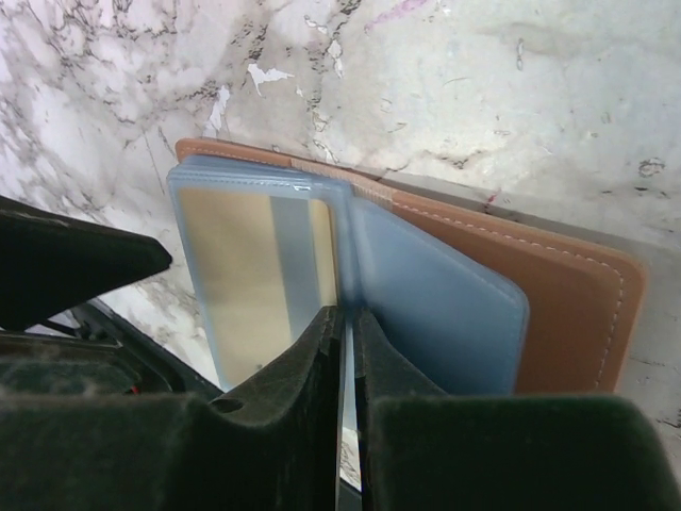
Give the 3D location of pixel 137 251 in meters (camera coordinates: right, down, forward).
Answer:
(-0.073, -0.001, 0.170)

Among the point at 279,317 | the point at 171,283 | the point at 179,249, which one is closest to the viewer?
the point at 279,317

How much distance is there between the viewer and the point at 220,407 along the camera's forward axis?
73 mm

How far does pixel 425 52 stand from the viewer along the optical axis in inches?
4.00

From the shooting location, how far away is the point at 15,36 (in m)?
0.28

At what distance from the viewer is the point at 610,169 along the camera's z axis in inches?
3.31

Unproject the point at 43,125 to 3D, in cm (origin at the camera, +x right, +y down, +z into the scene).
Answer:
(-19.5, -8.6, 31.2)

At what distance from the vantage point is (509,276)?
0.350 feet

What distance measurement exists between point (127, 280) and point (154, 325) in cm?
15.4

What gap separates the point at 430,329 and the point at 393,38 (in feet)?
0.24

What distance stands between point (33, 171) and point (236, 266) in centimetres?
30.8

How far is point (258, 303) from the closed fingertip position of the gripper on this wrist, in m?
0.04

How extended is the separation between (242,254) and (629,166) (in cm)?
11.5

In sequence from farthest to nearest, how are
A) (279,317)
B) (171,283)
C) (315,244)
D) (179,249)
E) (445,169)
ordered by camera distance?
1. (171,283)
2. (179,249)
3. (279,317)
4. (315,244)
5. (445,169)

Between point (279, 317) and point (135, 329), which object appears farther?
point (135, 329)

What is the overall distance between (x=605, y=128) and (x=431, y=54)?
40mm

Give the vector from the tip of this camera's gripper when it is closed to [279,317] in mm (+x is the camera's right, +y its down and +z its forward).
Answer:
(-25, 2, 14)

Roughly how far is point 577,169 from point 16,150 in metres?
0.44

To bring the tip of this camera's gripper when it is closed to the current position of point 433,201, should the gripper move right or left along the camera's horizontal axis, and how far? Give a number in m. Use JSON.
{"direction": "right", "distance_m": 0.020}

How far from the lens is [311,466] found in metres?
0.08

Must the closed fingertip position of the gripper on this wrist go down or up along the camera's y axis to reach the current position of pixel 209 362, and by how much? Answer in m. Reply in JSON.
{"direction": "down", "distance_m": 0.043}

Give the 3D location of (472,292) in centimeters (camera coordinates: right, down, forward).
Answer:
(3.2, 0.9, 11.1)

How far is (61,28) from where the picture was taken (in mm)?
232

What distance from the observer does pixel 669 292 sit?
3.33 inches

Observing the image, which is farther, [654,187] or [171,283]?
[171,283]

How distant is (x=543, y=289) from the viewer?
10.2 centimetres
